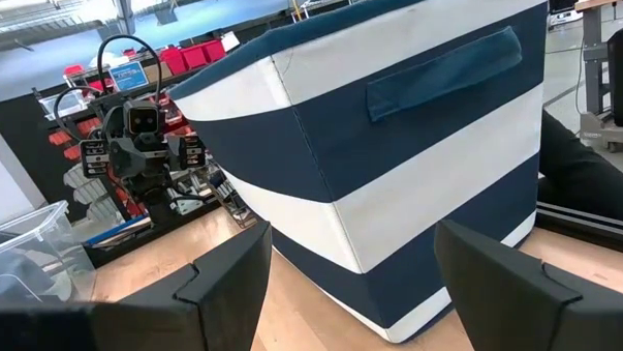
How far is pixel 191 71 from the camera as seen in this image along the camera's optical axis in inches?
91.59

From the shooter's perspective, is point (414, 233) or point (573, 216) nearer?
point (414, 233)

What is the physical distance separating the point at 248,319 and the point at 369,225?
157 mm

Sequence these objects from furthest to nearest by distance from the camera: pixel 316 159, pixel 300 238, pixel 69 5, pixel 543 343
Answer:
pixel 69 5, pixel 300 238, pixel 316 159, pixel 543 343

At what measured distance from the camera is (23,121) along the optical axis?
156.01 inches

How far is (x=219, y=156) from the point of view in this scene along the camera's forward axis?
32.8cm

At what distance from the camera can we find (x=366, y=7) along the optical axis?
184 mm

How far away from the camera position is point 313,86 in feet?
0.596

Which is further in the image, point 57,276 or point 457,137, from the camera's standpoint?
point 57,276

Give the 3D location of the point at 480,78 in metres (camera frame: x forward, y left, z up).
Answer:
(0.209, -0.108, 0.062)

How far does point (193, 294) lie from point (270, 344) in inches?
12.34

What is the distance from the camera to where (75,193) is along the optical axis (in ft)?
8.585

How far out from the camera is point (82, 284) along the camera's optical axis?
1.830 feet

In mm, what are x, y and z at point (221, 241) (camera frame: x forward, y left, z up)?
(594, 159, -117)

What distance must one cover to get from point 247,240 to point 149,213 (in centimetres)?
72.6

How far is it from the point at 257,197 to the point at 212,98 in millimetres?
113

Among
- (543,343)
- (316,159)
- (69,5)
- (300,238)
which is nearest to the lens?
(543,343)

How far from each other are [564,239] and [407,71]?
269 millimetres

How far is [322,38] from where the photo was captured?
0.578 ft

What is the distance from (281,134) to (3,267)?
0.502 meters

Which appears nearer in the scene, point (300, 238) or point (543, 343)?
point (543, 343)

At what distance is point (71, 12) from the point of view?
169.16 inches

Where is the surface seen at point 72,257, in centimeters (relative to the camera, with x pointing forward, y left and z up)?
(55.5, 39.4, -13.5)
